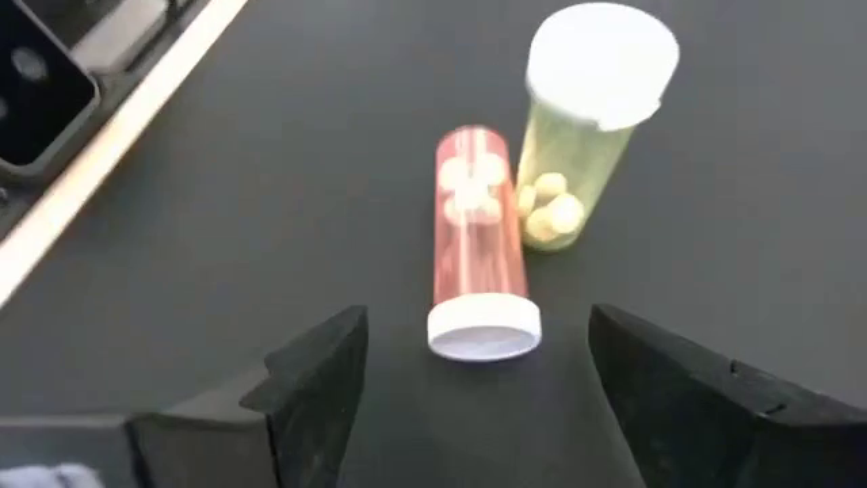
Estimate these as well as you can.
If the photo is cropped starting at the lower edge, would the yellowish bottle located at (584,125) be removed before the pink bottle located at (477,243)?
No.
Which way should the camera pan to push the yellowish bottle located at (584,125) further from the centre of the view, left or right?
Left.
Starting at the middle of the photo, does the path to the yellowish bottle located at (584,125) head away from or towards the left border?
Away from.
